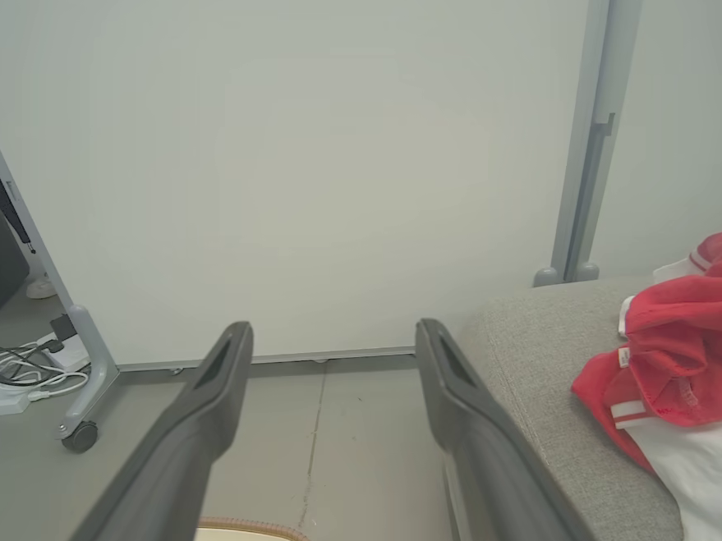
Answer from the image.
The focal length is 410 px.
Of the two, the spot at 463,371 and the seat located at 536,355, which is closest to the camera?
spot at 463,371
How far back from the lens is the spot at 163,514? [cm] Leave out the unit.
6
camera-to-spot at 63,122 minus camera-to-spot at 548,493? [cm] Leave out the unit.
53
